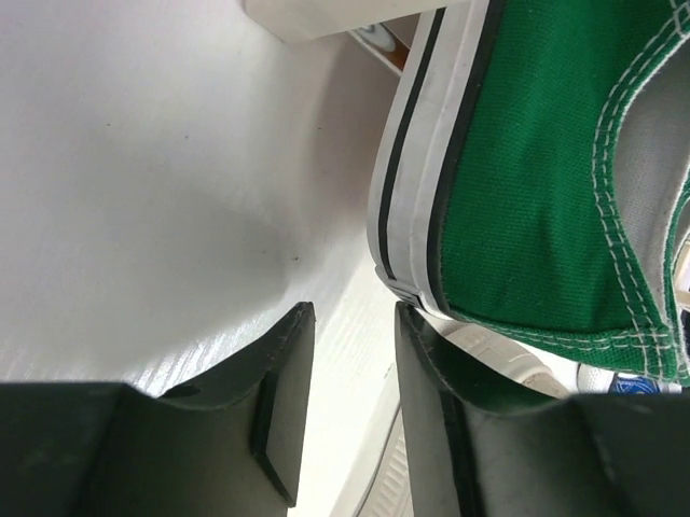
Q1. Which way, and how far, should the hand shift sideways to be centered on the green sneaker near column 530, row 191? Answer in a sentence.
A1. To line the gripper up with the green sneaker near column 530, row 191, it needs to move 4.1 centimeters right.

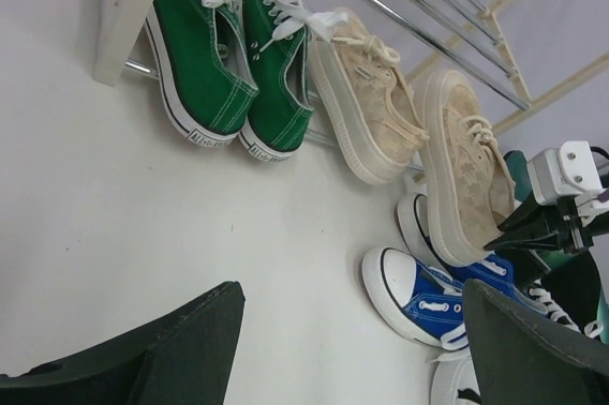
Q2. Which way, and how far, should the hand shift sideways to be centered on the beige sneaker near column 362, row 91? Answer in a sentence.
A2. To line the gripper up with the beige sneaker near column 362, row 91, it needs to move 1.2 centimeters right.

